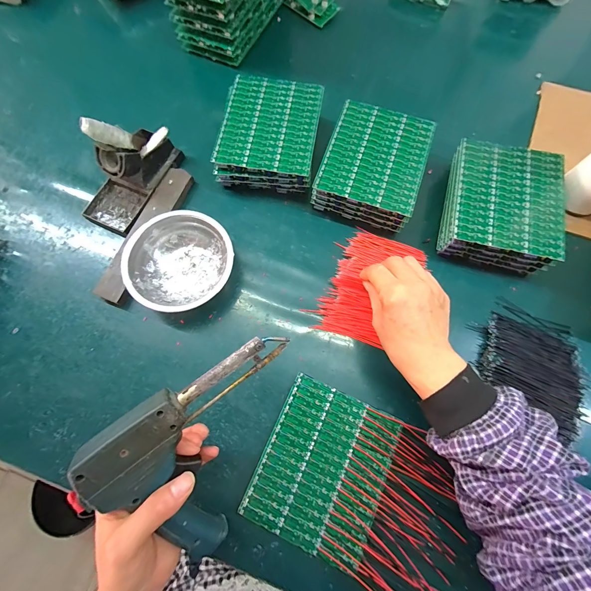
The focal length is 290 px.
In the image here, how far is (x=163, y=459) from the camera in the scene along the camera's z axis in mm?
231

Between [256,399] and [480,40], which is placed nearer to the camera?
[256,399]

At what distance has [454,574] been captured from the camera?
286mm

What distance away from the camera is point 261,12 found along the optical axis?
0.490 meters

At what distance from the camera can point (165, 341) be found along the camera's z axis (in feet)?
1.170

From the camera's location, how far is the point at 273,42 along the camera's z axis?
0.505m

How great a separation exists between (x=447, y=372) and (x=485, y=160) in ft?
0.926

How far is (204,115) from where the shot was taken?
46.7 cm

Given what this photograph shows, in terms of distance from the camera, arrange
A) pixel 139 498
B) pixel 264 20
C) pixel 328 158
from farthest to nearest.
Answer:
pixel 264 20
pixel 328 158
pixel 139 498

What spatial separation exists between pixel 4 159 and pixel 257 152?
1.255 feet

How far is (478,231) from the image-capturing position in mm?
346

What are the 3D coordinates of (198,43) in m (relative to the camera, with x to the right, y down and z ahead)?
(-0.157, -0.405, 0.474)

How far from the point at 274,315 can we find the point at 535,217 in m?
0.332

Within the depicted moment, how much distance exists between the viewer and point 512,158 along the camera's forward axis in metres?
0.372

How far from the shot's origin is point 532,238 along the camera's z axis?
34.1 cm

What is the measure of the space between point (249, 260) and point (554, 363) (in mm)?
381

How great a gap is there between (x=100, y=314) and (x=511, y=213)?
20.22 inches

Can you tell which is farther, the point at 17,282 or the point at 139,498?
the point at 17,282

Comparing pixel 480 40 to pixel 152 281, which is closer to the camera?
pixel 152 281

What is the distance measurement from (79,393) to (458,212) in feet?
1.614

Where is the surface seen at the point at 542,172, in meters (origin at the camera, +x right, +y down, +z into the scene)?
(0.305, -0.153, 0.365)

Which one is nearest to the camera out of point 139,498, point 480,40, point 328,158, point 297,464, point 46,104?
point 139,498

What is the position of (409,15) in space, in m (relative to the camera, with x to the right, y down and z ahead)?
(0.207, -0.507, 0.534)
